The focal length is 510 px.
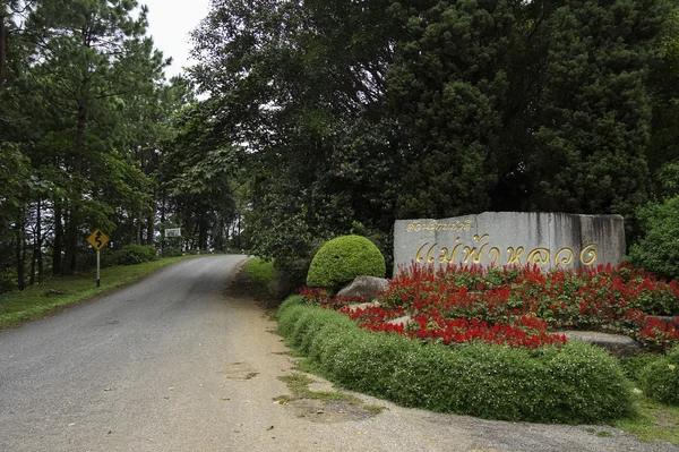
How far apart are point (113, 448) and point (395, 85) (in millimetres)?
10915

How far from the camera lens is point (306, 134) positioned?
1496 cm

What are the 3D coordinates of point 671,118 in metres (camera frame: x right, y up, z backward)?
(8.58, 2.78, -13.20)

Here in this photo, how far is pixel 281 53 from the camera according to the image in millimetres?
15906

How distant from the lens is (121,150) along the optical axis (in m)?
23.3

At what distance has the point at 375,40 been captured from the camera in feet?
48.6

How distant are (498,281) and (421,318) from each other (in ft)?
11.4

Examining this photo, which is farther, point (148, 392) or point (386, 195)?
point (386, 195)

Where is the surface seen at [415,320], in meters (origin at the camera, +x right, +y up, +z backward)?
(1.06, -1.30, -7.06)

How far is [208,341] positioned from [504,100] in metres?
9.41

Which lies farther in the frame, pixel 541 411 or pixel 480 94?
pixel 480 94

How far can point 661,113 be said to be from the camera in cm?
1340

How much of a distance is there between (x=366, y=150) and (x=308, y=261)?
3.42 m

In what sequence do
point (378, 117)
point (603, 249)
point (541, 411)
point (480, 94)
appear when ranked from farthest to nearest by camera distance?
1. point (378, 117)
2. point (480, 94)
3. point (603, 249)
4. point (541, 411)

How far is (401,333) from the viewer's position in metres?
6.79

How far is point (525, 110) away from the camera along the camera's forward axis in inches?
574

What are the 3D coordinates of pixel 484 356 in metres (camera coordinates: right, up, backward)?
(1.60, -1.43, -5.62)

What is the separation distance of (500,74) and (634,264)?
5.44m

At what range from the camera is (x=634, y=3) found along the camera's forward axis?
11398mm

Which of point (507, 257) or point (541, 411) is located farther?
point (507, 257)

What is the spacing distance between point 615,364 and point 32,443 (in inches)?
229

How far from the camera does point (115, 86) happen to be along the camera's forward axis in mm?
18812

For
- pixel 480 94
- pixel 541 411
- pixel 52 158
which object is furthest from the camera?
pixel 52 158
